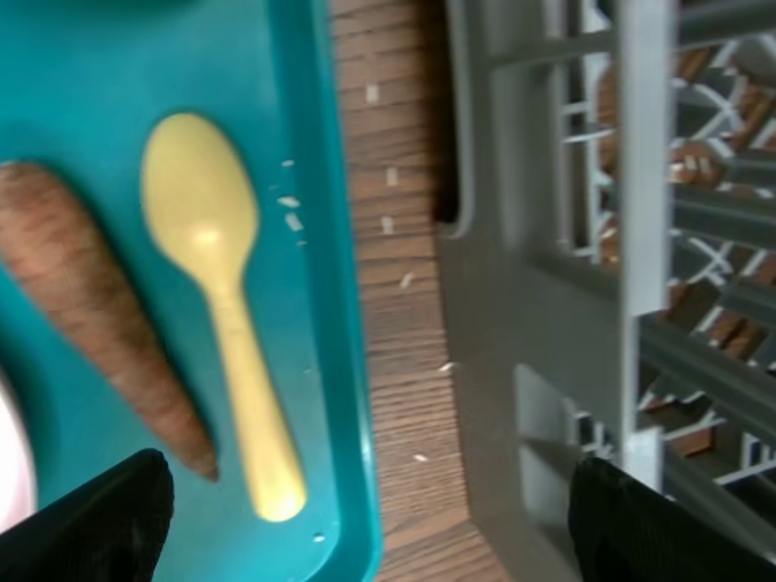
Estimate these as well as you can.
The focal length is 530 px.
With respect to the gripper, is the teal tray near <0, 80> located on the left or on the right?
left
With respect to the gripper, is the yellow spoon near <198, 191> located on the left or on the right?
left
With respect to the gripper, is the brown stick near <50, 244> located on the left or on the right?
left
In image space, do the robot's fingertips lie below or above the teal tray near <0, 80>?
below
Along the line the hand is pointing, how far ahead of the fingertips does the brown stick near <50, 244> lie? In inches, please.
2.7 inches
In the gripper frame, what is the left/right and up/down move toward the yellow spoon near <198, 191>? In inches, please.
2.2 inches left and 1.1 inches up
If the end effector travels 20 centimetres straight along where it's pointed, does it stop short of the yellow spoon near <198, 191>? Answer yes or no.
no
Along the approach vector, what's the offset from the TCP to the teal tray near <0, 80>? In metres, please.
0.093 metres
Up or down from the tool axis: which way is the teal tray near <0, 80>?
up
